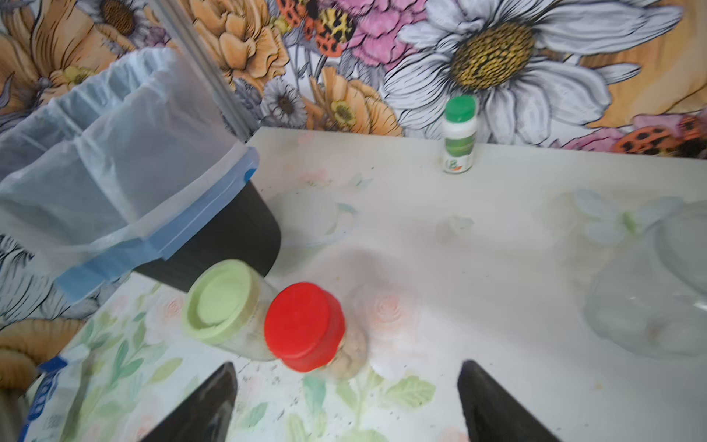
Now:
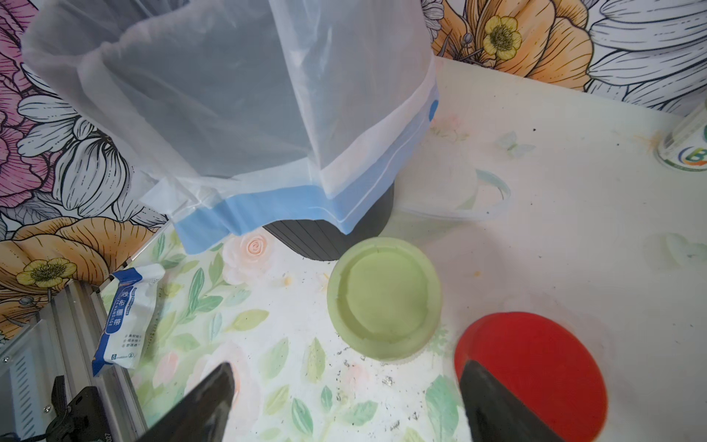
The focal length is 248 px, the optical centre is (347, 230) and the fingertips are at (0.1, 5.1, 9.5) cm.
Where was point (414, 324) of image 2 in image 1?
[238, 308]
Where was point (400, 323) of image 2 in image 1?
[229, 311]
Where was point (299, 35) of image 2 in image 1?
[96, 164]
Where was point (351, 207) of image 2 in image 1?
[166, 243]
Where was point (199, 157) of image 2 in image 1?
[64, 233]
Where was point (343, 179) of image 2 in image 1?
[152, 227]
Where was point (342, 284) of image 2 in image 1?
[193, 303]
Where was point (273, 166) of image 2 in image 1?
[113, 229]
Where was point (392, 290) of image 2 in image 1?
[228, 294]
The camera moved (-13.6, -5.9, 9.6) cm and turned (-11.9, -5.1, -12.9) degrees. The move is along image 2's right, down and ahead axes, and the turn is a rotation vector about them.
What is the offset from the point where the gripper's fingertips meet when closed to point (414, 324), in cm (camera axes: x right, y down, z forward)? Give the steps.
Same point in image 1: (238, 308)
Lens distortion: small
Corrected for the turn = (238, 308) rotated by (11.9, 5.1, 12.9) degrees = (258, 231)
Shift in x = 258 - 414 = -156 px
Pixels from centre = 258 - 347 = -89 px
Depth = (focal length × move right - pixels from centre × move ahead) / shift = (248 × (-13.6) - (-89) × 9.6) / (-156) = (-3372.8 - (-854.4)) / (-156) = -2518.4 / (-156) = 16.1 cm
Right of the camera ≈ 4.4 cm
Down from the camera ≈ 5.7 cm
Offset = (right, down, depth) - fingertips = (4.4, 5.7, 16.1) - (0.1, 5.1, 9.5) = (4.3, 0.6, 6.6) cm
Between the fingers? no
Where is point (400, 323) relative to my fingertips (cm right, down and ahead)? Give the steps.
Same point in image 1: (229, 311)
Lens distortion: small
Corrected for the turn = (229, 311) rotated by (11.9, 5.1, 12.9) degrees = (250, 232)
Shift in x = 250 - 400 = -150 px
Pixels from centre = 250 - 347 = -97 px
Depth = (focal length × move right - pixels from centre × move ahead) / shift = (248 × (-13.6) - (-97) × 9.6) / (-150) = (-3372.8 - (-931.2)) / (-150) = -2441.6 / (-150) = 16.3 cm
Right of the camera ≈ 3.5 cm
Down from the camera ≈ 5.7 cm
Offset = (right, down, depth) - fingertips = (3.5, 5.7, 16.3) - (0.1, 5.1, 9.5) = (3.4, 0.6, 6.8) cm
Between the fingers? no
